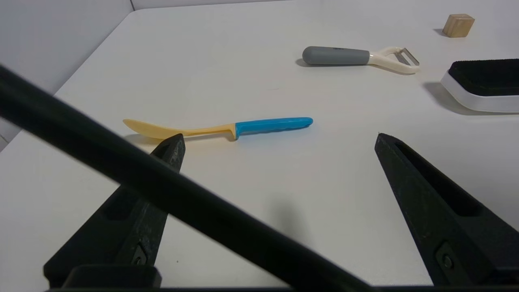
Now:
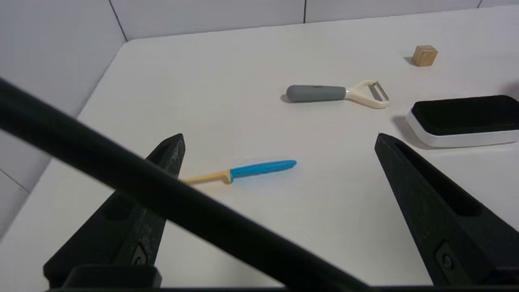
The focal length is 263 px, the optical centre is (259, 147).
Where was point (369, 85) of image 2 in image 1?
[396, 52]
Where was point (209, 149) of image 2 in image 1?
[213, 107]
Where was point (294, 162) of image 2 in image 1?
[310, 120]
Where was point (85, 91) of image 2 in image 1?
[84, 50]
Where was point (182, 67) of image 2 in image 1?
[190, 33]
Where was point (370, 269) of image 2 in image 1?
[405, 238]
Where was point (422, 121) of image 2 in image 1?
[462, 81]
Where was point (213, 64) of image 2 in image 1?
[223, 31]
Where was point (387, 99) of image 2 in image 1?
[417, 64]
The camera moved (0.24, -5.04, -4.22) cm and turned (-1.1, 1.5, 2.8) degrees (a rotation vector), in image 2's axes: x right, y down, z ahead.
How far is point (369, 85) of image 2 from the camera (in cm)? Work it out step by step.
Match in image 1: (396, 52)
Lens distortion: small
Without the rotation = (396, 52) rotated by (1.1, -1.5, -2.8) degrees = (383, 41)
Disparity in y = 41 - 85 = -44 px
Pixels from centre = 41 - 147 = -106 px
Depth = (focal length × move down - pixels from centre × move ahead) / disparity = (263 × (-5.04) - (-106) × (-4.22)) / (-44) = (-1325.52 - 447.32) / (-44) = -1772.84 / (-44) = 40.3 cm
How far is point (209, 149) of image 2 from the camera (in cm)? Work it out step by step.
Match in image 1: (213, 107)
Lens distortion: small
Without the rotation = (213, 107) rotated by (1.1, -1.5, -2.8) degrees = (204, 104)
Disparity in y = 104 - 149 = -45 px
Pixels from centre = 104 - 147 = -43 px
Depth = (focal length × move down - pixels from centre × move ahead) / disparity = (263 × (-5.04) - (-43) × (-4.22)) / (-45) = (-1325.52 - 181.46) / (-45) = -1506.98 / (-45) = 33.5 cm
